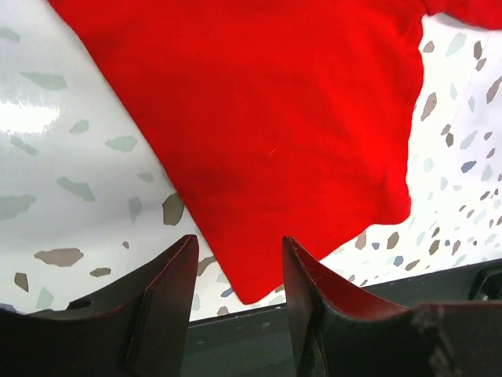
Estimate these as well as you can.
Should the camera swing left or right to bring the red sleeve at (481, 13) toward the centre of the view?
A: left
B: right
B
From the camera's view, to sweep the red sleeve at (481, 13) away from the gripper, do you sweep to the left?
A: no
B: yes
A
